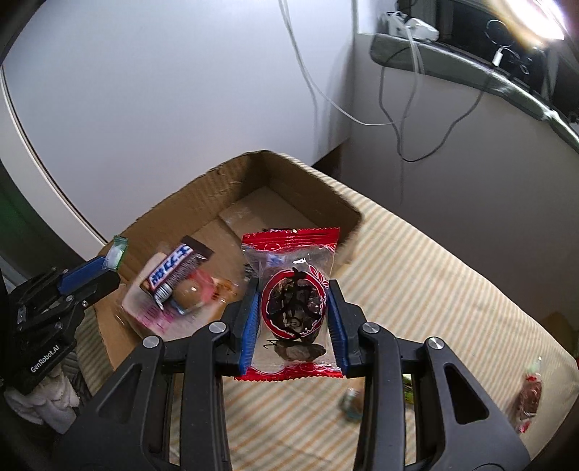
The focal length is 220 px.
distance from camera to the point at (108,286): 12.8 centimeters
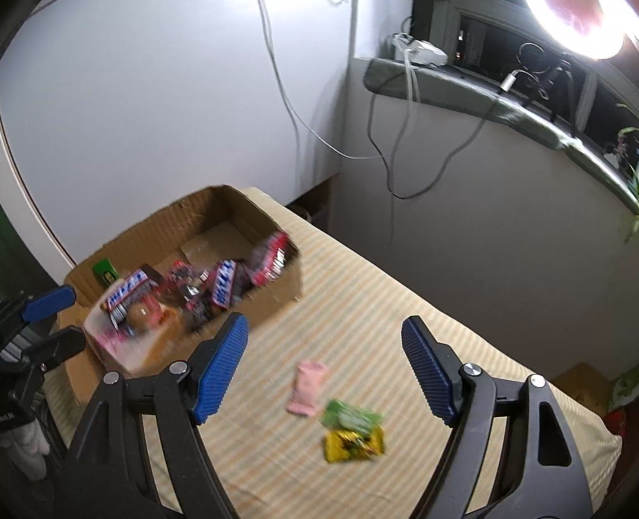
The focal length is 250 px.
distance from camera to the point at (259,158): 43.1 centimeters
